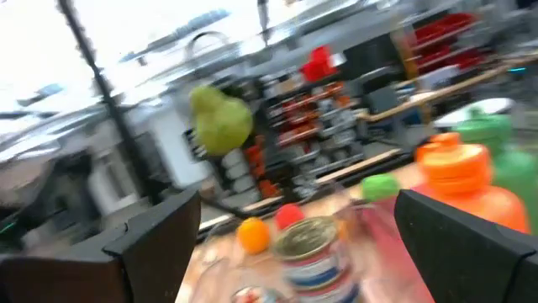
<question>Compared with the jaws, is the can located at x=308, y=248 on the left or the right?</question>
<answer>I'm going with right.</answer>
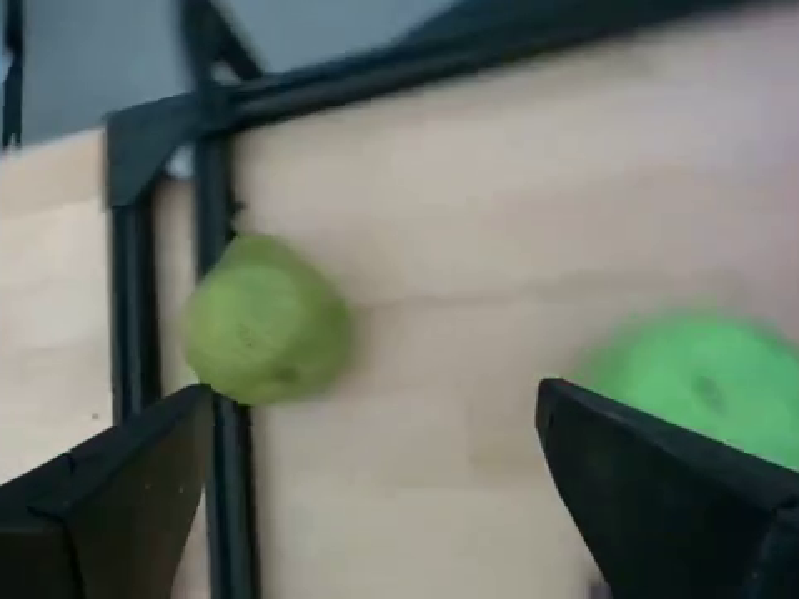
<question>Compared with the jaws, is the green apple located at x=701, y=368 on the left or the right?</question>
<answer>I'm going with right.</answer>
